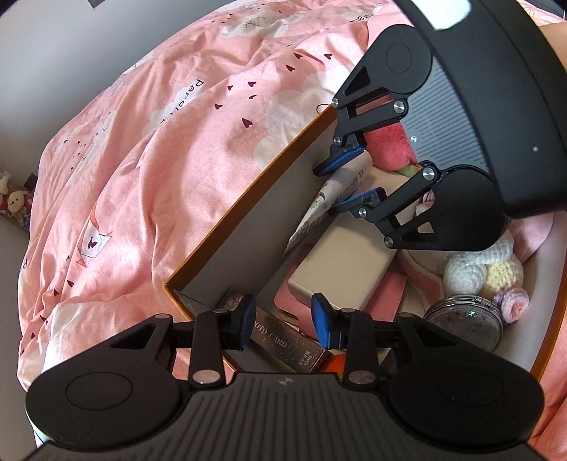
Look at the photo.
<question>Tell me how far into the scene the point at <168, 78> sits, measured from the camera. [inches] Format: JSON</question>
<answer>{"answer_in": 19.0}</answer>
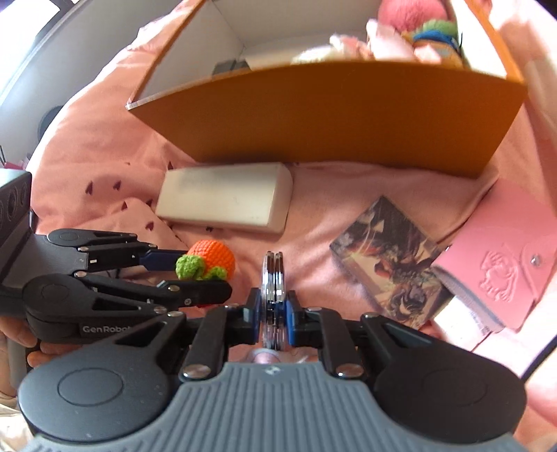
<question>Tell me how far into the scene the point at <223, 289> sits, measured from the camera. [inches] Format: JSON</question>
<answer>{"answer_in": 7.3}</answer>
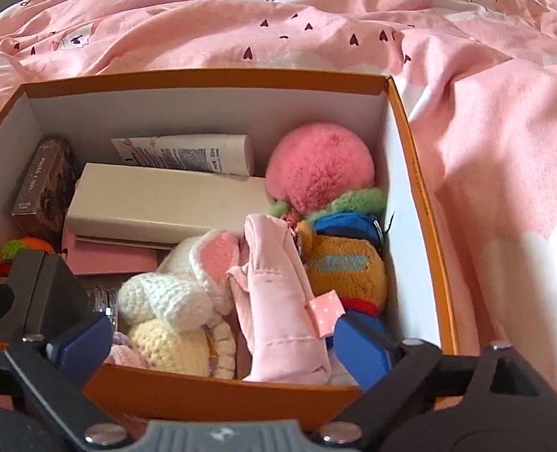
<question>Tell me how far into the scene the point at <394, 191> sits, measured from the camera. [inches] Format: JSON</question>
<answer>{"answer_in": 10.3}</answer>
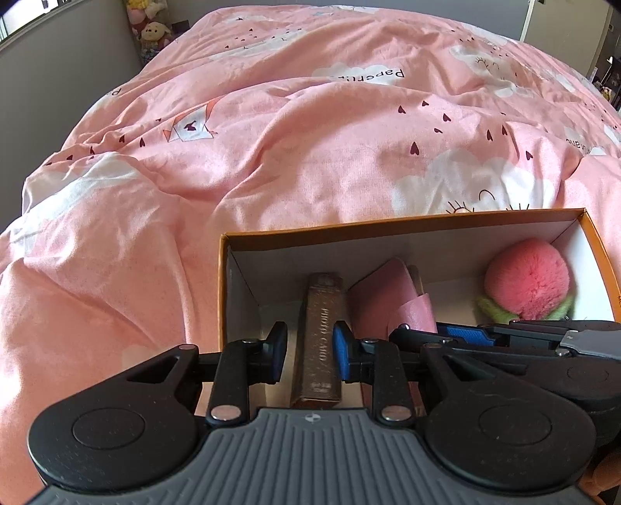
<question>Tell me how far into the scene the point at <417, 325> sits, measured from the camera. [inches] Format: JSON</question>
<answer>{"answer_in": 6.9}</answer>
